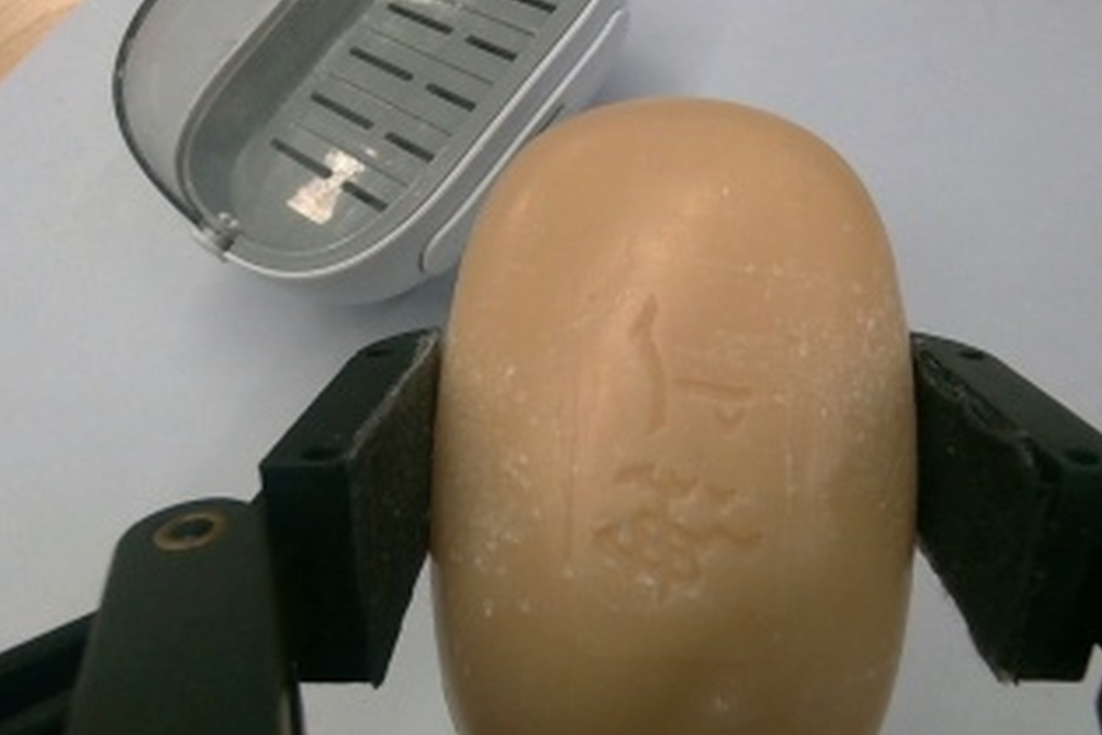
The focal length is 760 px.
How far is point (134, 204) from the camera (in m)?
0.230
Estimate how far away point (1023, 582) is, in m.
0.075
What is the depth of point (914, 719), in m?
0.185
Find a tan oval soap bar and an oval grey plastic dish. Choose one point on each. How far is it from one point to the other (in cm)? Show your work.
Tan oval soap bar: at (673, 439), depth: about 8.0 cm
Oval grey plastic dish: at (334, 103), depth: about 20.0 cm
Gap across the image: about 11.6 cm
Depth gap = 20.0 - 8.0 = 12.0 cm
Total distance = sqrt(gap across the image^2 + depth gap^2) = sqrt(11.6^2 + 12.0^2) = 16.7 cm
